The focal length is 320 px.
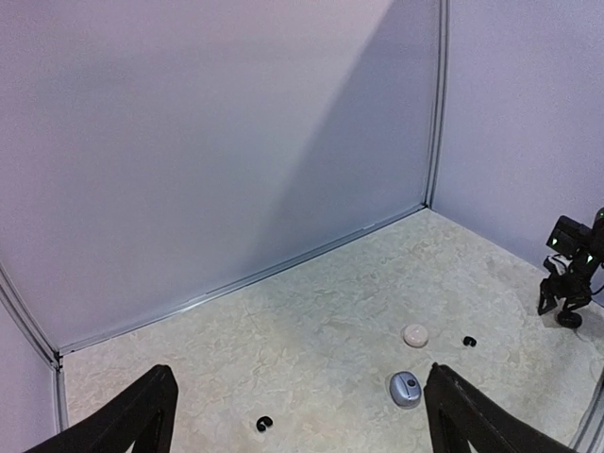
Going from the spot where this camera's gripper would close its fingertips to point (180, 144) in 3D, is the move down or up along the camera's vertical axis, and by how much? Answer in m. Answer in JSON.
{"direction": "up", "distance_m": 0.195}

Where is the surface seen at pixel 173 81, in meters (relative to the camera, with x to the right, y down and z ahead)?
(-0.220, -0.245, 0.495)

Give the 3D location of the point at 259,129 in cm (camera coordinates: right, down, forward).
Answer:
(-8.1, -18.6, 62.8)

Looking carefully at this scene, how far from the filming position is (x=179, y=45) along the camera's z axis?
47.3 cm

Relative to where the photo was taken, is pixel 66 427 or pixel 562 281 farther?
pixel 562 281

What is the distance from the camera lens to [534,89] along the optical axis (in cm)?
62.5

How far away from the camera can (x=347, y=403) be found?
463 mm

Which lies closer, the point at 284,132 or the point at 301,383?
the point at 301,383

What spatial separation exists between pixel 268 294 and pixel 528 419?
0.58m

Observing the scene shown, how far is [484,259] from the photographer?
2.490ft

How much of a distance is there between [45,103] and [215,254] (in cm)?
46.4

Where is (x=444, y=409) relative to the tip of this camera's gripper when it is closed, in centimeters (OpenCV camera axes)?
(4.3, 0.3, -1.4)

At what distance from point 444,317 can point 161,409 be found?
2.109ft

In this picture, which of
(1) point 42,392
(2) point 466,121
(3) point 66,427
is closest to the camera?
(3) point 66,427

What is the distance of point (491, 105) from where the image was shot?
0.76 m

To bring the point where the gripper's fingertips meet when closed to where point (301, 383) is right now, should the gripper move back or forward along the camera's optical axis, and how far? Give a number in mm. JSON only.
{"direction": "forward", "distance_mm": 410}

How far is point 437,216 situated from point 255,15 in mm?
779

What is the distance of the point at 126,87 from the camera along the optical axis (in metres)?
0.46

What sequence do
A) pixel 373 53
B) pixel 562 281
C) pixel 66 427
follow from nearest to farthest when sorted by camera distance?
pixel 66 427, pixel 562 281, pixel 373 53

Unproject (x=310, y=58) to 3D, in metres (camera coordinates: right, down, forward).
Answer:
(0.024, -0.346, 0.620)

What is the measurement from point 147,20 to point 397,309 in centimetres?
72.6

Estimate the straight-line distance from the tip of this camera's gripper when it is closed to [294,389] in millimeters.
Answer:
460

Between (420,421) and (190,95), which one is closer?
(420,421)

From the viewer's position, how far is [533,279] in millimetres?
666

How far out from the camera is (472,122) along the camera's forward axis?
2.725ft

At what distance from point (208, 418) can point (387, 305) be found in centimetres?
42.1

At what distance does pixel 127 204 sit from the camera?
538 millimetres
